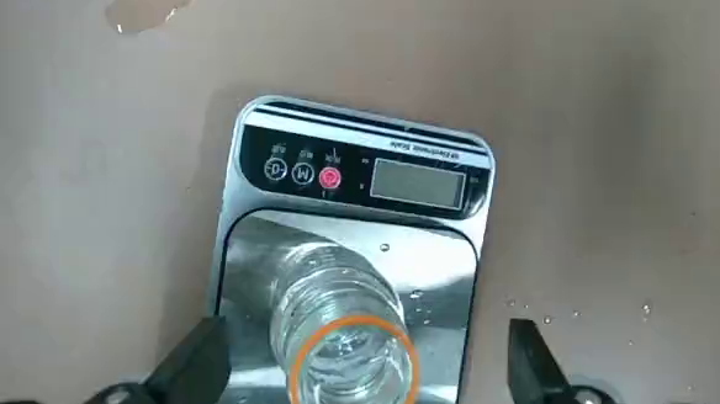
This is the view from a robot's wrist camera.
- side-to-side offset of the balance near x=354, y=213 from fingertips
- left 17 mm
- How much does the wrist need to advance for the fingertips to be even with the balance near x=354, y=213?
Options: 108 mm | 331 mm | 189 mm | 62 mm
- 108 mm
